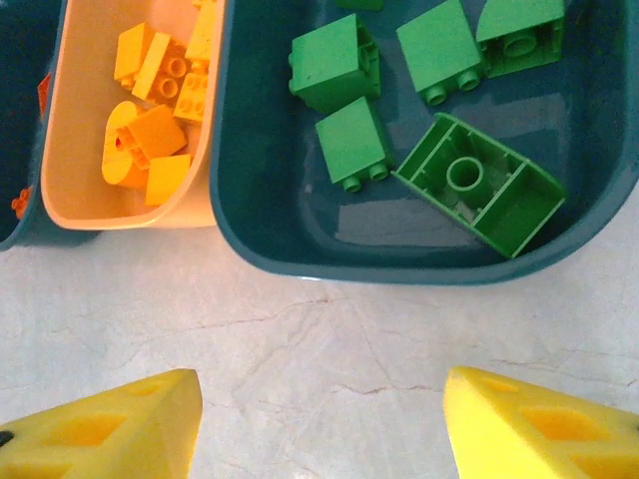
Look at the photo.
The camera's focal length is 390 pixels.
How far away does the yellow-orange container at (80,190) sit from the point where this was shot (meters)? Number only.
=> 0.284
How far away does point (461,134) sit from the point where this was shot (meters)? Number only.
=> 0.156
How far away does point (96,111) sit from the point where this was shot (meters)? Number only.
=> 0.300
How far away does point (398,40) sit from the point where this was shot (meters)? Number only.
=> 0.219
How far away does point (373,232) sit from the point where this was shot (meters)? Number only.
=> 0.209
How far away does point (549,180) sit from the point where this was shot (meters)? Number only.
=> 0.139
